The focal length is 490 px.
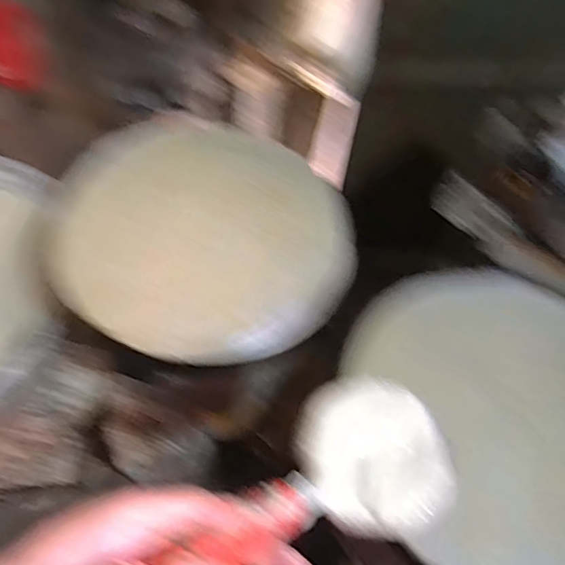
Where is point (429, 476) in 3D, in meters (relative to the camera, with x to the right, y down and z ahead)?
(0.106, 0.140, 0.358)

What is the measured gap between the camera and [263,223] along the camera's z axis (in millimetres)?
735

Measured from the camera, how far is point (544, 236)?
2.608 ft

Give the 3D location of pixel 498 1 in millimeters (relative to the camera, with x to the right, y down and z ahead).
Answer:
(513, -669, 1175)

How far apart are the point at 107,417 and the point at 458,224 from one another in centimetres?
76.7

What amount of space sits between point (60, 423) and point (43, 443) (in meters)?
0.045

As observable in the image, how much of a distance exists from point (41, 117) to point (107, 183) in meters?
1.635

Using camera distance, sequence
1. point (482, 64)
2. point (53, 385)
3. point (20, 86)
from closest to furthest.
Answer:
point (53, 385)
point (482, 64)
point (20, 86)

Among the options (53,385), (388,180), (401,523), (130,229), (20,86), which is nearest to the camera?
(401,523)

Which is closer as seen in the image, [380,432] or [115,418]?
[380,432]

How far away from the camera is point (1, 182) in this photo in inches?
42.91

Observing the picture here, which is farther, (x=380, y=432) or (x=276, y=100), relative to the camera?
(x=276, y=100)

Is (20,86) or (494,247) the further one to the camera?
(20,86)

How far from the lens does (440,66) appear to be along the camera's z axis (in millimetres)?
1298

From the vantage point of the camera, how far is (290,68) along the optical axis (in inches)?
68.75

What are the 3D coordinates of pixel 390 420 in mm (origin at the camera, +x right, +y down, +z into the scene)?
(82, 105, 375)

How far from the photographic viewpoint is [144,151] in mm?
789

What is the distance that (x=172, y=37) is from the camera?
79.92 inches

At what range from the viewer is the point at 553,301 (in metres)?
0.682

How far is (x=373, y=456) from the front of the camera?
0.360 metres

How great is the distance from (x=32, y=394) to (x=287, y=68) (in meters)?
1.380

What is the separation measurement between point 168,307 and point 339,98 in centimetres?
132.9

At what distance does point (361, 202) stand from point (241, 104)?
615 millimetres
